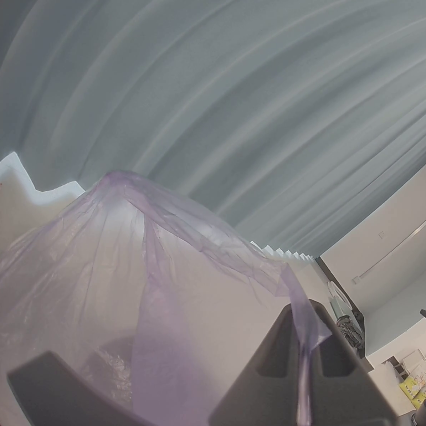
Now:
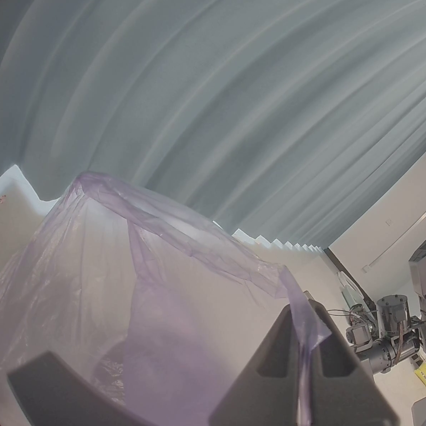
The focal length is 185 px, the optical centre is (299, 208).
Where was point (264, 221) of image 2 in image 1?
[257, 228]
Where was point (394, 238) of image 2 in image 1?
[386, 251]
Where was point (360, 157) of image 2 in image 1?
[356, 169]
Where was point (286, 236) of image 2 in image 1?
[278, 243]
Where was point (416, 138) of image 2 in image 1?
[414, 153]
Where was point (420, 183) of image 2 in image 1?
[415, 198]
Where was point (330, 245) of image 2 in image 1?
[321, 254]
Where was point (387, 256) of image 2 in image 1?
[378, 269]
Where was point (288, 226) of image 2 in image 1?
[280, 233]
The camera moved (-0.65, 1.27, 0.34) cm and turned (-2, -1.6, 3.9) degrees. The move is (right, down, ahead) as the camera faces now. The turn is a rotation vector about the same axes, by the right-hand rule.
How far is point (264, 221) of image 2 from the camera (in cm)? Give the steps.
In image 1: (257, 228)
Lens distortion: small
Without the rotation = (257, 228) rotated by (2, 1.6, -3.9) degrees = (264, 224)
Shift in y = 224 - 221 = 3 px, too small to triangulate
Depth ≈ 101.7 cm
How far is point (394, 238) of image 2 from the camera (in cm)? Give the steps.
In image 1: (386, 251)
Lens distortion: too large to triangulate
Depth ≈ 220.8 cm
